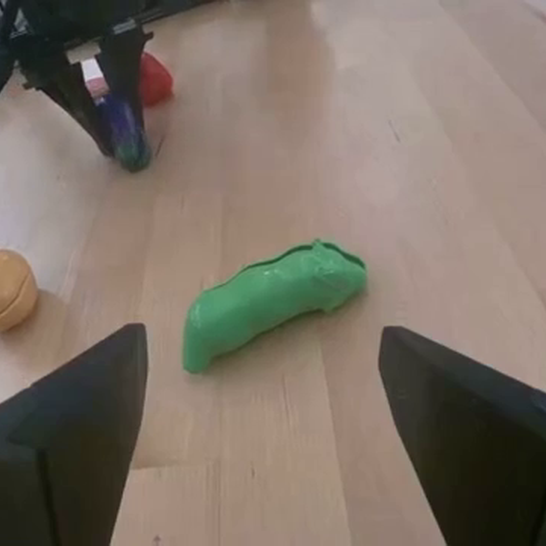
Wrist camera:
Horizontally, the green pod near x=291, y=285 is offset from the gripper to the right.
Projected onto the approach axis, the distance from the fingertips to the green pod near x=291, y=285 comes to 0.108 metres.
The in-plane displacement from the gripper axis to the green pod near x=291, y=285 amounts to 0.019 metres right and 0.029 metres down.
